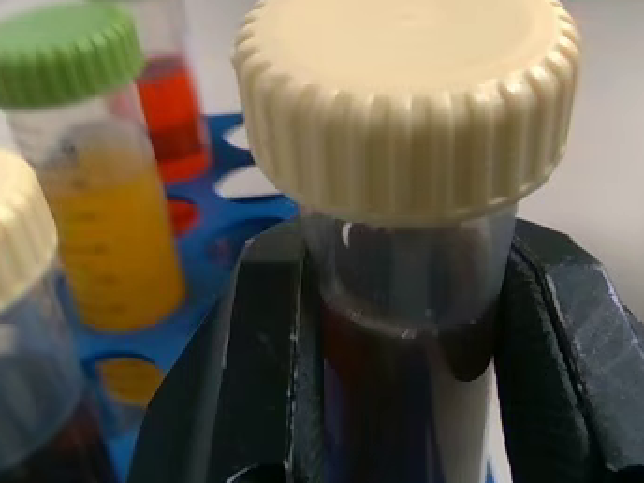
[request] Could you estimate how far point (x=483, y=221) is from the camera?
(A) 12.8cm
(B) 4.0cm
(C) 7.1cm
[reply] C
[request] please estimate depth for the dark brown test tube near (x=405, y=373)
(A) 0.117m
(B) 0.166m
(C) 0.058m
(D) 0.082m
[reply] D
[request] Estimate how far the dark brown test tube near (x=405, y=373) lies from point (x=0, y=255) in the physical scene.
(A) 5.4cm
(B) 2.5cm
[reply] A
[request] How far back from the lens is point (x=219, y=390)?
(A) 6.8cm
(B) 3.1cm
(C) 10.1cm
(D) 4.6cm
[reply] A
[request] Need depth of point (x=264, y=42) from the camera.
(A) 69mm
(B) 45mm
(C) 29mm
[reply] A
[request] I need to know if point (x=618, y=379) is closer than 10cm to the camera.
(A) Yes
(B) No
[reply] A
